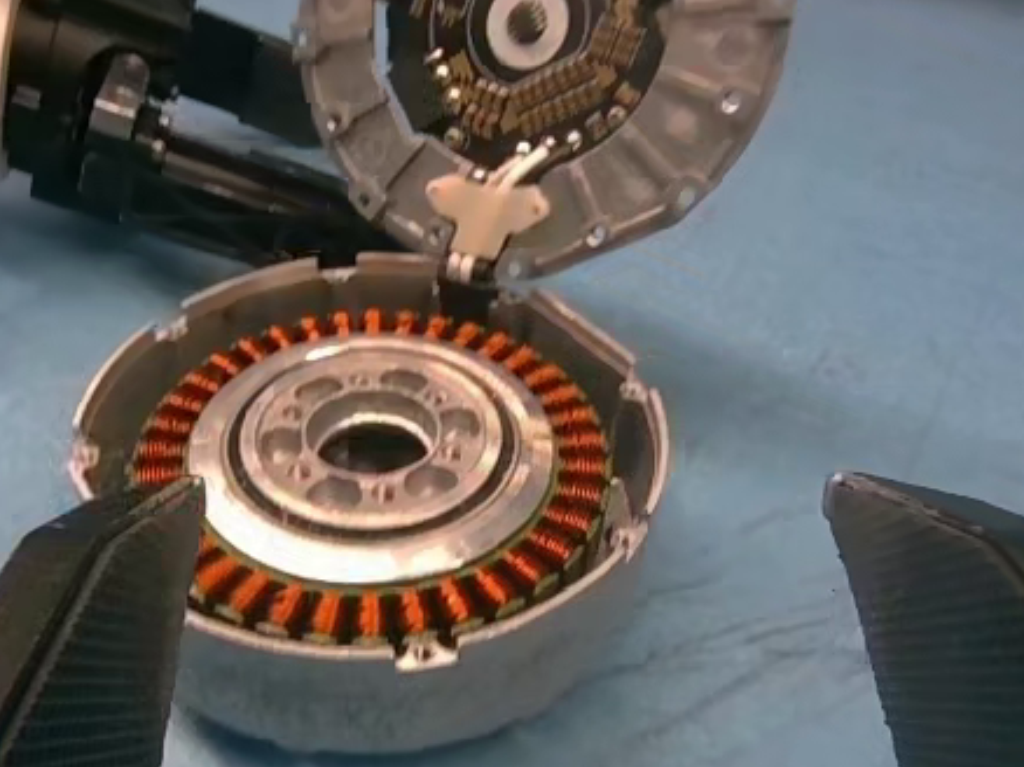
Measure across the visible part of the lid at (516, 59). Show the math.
Physical span ≈ 9.2 cm
Endpoints: (300, 59), (782, 59)
Span in pixels = 782 − 300 = 482 px
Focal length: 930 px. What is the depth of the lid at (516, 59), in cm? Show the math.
Depth = focal length × physical span ÷ span in pixels = 930 × 9.2 ÷ 482 = 17.8 cm
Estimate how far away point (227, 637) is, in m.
0.120
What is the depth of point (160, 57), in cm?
22.6
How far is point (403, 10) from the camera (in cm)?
18.5
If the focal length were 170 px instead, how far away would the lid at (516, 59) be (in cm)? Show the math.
Depth = focal length × physical span ÷ span in pixels = 170 × 9.2 ÷ 482 = 3.2 cm
